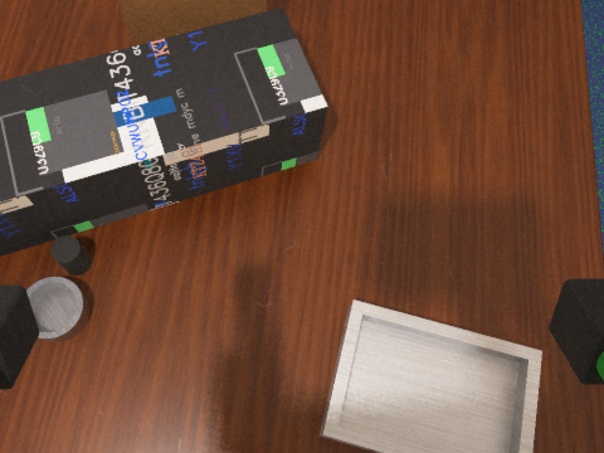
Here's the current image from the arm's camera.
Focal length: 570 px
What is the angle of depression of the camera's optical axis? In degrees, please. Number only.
68
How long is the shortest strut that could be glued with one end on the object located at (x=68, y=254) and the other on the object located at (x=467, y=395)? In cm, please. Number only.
16.6
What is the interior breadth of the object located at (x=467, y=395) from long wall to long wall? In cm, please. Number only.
6.5
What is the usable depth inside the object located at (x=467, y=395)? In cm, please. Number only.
1.3
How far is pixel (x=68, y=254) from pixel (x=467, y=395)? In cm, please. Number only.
25.1
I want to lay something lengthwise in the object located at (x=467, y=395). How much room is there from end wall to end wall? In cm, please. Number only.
9.9
